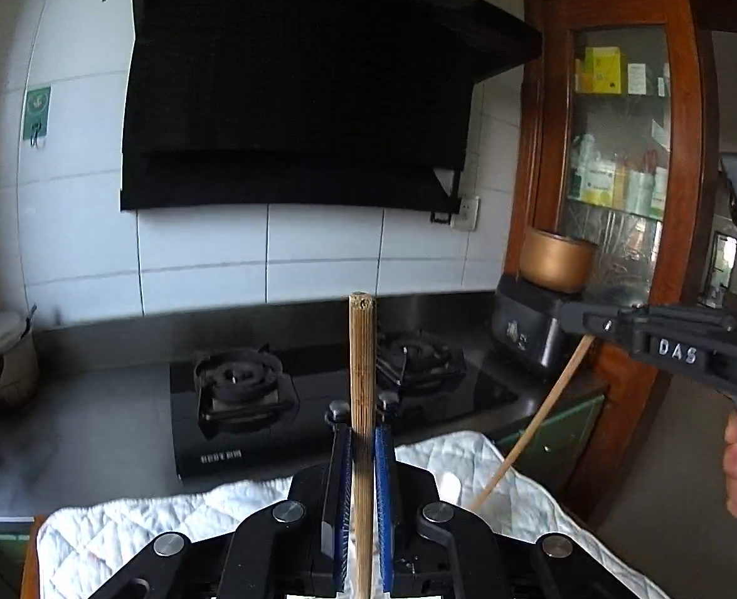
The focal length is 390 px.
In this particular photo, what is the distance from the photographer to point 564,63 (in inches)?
40.39

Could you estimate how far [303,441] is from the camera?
65.0cm

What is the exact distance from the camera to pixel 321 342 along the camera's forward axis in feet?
3.548

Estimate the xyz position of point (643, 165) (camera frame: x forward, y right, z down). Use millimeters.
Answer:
(905, 825, -431)

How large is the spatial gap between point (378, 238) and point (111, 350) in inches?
31.07

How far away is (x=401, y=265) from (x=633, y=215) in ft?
2.474

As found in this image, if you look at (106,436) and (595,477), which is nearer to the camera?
(106,436)

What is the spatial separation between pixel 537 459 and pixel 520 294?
44.1cm

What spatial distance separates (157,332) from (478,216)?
103.8 cm

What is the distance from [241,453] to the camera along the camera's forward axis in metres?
0.592

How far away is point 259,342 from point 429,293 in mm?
549

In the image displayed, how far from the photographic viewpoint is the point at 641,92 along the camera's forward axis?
2.779 ft

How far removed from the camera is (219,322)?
3.067 ft

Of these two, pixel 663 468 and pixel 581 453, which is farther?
pixel 663 468

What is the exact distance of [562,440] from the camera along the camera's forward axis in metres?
0.908

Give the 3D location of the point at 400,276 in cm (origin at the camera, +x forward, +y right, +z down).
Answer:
(117.9, 9.7, -7.1)

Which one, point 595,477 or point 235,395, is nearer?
point 235,395

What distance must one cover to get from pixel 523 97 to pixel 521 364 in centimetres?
94.0

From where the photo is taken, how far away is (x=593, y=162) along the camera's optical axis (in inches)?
41.85

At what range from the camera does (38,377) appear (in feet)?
2.145

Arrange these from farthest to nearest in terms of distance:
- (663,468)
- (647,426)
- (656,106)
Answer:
(663,468)
(647,426)
(656,106)

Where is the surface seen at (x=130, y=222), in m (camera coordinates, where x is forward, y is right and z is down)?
(0.784, -0.563, -0.197)

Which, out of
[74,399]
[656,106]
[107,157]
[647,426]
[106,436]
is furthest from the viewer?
[647,426]
